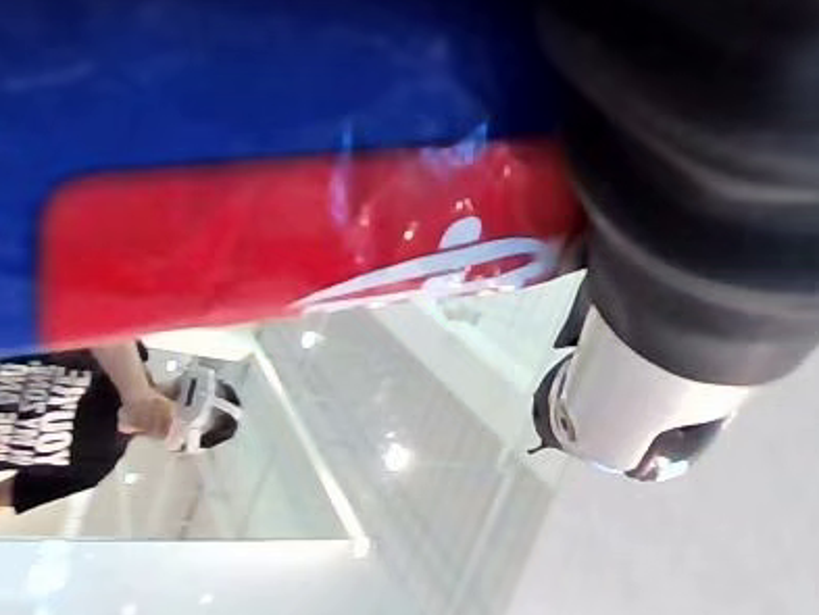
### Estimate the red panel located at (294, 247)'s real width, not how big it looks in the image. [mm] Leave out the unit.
13

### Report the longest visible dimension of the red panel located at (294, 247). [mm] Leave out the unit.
52

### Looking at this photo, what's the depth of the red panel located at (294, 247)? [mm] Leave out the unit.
60

